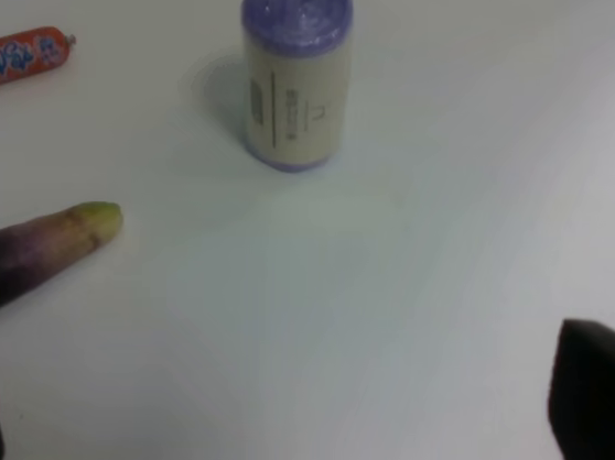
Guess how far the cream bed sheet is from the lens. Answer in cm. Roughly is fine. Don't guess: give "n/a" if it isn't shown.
n/a
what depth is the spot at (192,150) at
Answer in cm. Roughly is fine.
46
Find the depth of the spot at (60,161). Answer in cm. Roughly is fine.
46
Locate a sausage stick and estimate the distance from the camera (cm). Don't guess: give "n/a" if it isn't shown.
(4,59), 47 cm
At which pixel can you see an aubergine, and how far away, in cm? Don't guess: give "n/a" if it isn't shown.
(33,252), 38 cm
